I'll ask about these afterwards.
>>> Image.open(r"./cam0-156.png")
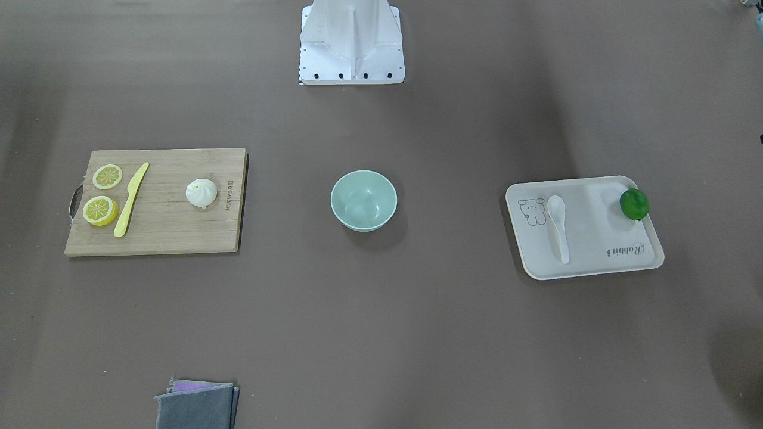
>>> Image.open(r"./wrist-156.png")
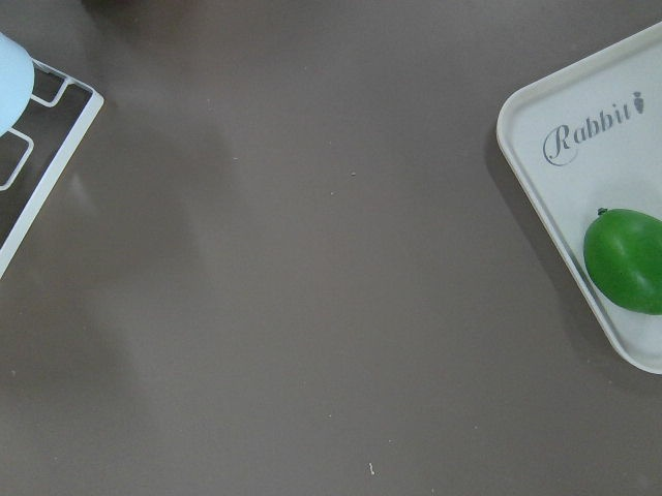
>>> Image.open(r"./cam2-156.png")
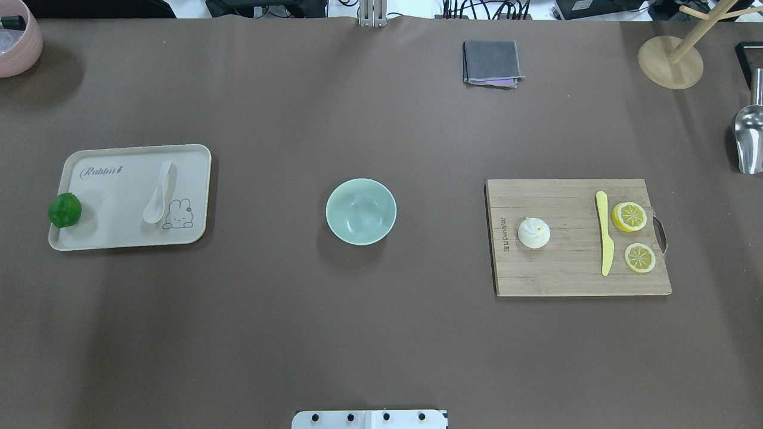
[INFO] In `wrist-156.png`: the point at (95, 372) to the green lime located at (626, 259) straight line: 0.364m
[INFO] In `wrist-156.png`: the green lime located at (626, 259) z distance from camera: 0.299m
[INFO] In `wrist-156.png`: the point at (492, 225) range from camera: 0.347m
